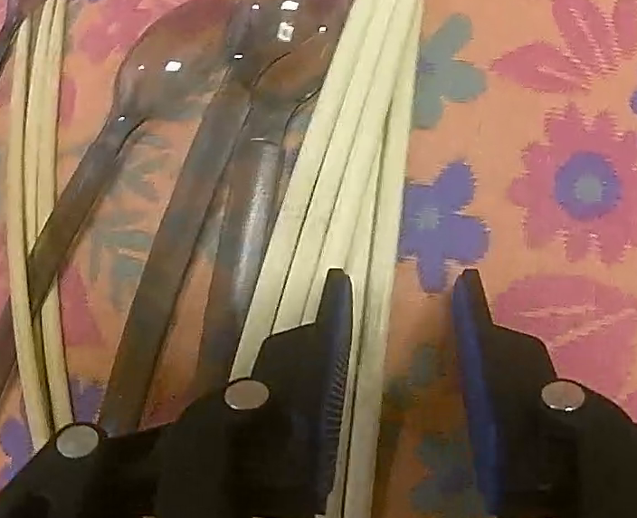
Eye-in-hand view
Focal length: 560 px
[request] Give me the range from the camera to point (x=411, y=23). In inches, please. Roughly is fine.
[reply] 6 inches
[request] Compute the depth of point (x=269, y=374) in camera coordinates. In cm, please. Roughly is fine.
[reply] 9 centimeters
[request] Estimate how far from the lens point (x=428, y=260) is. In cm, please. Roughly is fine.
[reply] 14 centimeters
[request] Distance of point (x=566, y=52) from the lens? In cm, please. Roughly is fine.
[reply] 14 centimeters
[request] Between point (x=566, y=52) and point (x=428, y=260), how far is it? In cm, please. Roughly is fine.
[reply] 7 centimeters
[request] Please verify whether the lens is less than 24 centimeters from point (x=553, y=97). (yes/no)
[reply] yes
